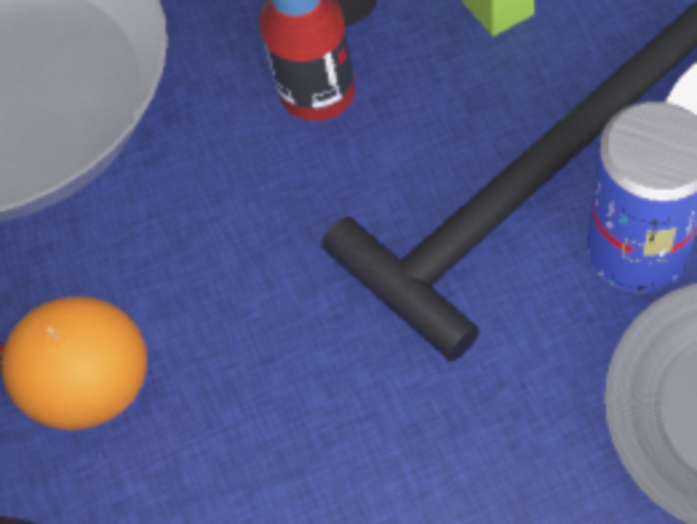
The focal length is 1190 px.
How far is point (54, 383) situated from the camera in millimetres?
680

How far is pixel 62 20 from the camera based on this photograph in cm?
87.3

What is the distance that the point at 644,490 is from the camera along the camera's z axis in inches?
25.71

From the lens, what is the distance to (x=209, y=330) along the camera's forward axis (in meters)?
0.75
